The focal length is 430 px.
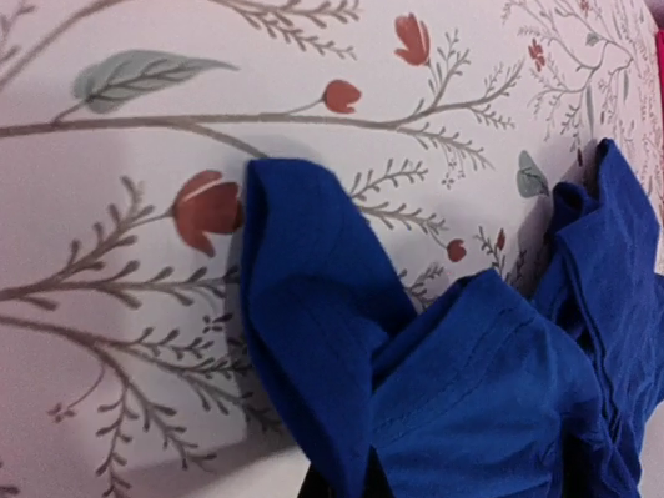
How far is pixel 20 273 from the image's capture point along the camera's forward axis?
60mm

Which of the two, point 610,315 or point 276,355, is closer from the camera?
point 276,355

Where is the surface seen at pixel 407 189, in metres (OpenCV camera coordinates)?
(0.020, -0.016, 0.113)

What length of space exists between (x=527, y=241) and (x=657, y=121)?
1.047 feet

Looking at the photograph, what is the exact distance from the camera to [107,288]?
0.070 metres

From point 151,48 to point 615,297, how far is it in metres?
0.194

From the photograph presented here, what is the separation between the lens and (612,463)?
0.511 ft

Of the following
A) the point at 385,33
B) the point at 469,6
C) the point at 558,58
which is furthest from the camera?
the point at 558,58

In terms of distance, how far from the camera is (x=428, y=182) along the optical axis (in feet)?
0.387

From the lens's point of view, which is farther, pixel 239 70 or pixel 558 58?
pixel 558 58

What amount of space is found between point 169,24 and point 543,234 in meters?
0.161

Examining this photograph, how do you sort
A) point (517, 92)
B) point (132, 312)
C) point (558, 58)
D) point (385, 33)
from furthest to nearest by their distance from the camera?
1. point (558, 58)
2. point (517, 92)
3. point (385, 33)
4. point (132, 312)

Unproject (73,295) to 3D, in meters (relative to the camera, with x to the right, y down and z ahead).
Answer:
(-0.046, 0.008, 0.066)

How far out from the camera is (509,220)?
14.8 cm

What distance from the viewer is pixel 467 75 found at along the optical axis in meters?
0.124

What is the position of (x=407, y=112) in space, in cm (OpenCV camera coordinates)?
(2.0, -3.7, 11.0)

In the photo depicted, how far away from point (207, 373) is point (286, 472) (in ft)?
0.125

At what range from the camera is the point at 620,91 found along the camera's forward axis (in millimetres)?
233

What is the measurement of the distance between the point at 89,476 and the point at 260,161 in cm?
7.5

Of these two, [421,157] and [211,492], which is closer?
[211,492]

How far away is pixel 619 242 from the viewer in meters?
0.163

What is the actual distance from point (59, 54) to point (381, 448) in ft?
0.381

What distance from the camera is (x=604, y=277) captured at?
0.517 ft
